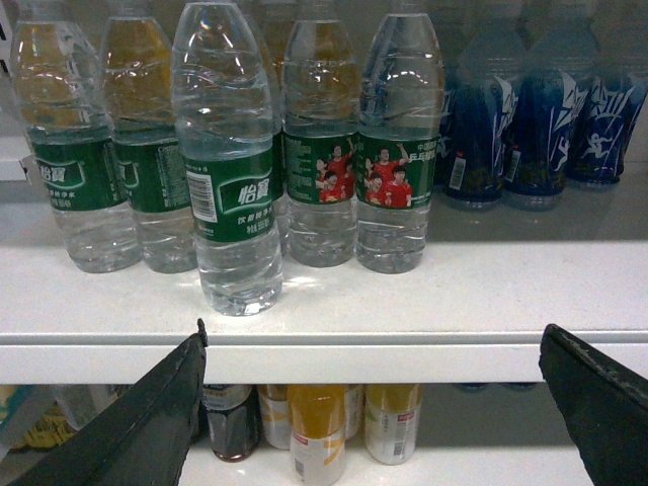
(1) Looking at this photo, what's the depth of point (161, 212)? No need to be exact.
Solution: approximately 32 centimeters
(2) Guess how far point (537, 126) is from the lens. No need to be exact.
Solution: approximately 43 centimeters
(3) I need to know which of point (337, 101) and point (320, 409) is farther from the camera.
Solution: point (320, 409)
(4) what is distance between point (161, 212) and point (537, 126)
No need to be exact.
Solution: approximately 39 centimeters
